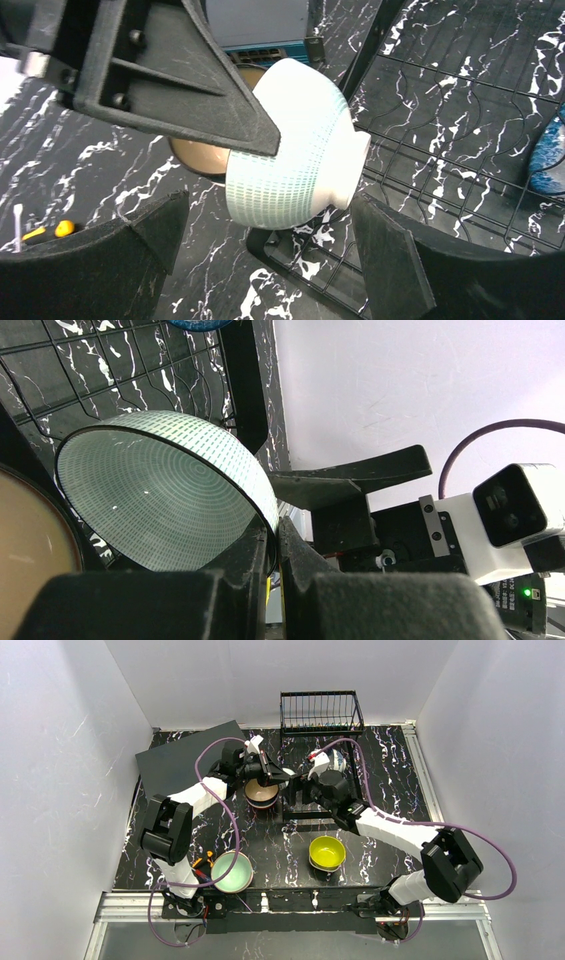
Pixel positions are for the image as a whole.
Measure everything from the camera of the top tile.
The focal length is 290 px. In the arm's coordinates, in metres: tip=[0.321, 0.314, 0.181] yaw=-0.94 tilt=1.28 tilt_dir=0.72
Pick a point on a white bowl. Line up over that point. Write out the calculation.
White bowl: pixel (300, 160)
Going straight down, the gripper lands at: (268, 196)
Gap right in the image ≈ 0.019 m
Gap up in the image ≈ 0.014 m
Image right, in the arm's axes = (cos(yaw), sin(yaw)) = (cos(-0.94), sin(-0.94)) = (0.590, -0.808)
Image up, in the arm's axes = (-sin(yaw), cos(yaw)) = (0.808, 0.590)
Move = gap right × image right + gap up × image up = 0.019 × (0.590, -0.808) + 0.014 × (0.808, 0.590) = (0.023, -0.007) m
New position = tip + move = (0.321, 0.314) + (0.023, -0.007) = (0.344, 0.307) m
Length of the move = √(0.023² + (-0.007)²) = 0.024 m
Already lined up (within 0.02 m)? 0.024 ≥ 0.02, so no
